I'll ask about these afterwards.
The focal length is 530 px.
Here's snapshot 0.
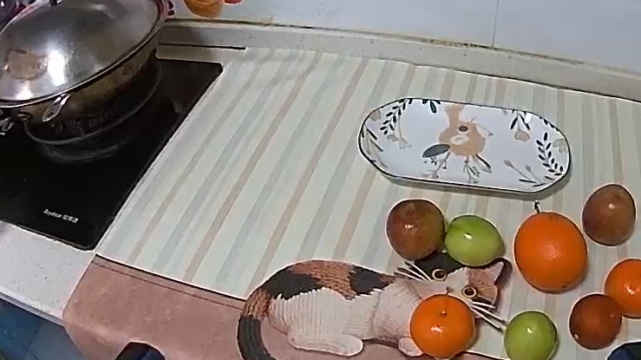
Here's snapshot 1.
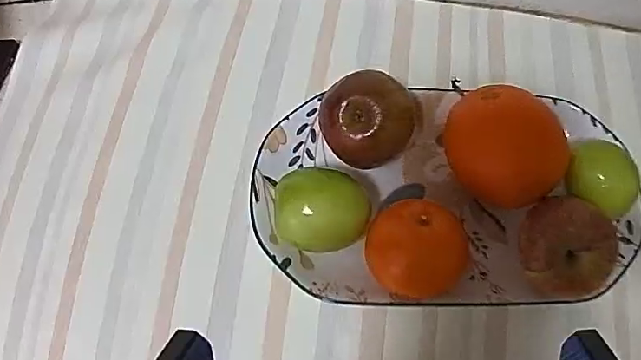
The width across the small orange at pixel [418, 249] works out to 0.062 m.
